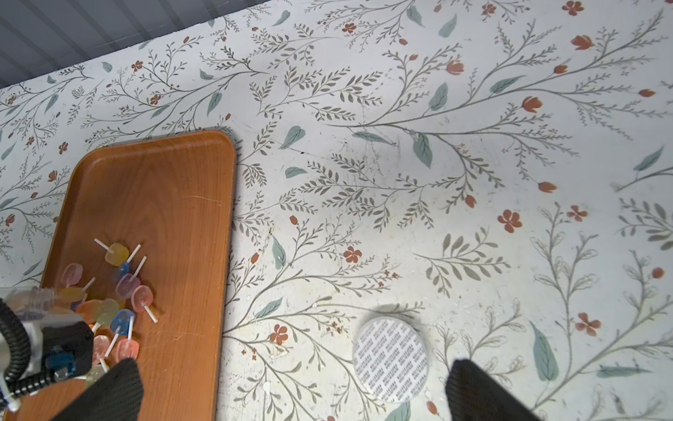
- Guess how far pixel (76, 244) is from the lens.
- Around 32.2 centimetres
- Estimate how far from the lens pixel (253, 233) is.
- Around 29.6 centimetres
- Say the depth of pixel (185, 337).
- Around 27.2 centimetres
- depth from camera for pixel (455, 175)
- Around 28.3 centimetres
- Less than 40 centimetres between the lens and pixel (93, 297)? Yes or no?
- Yes
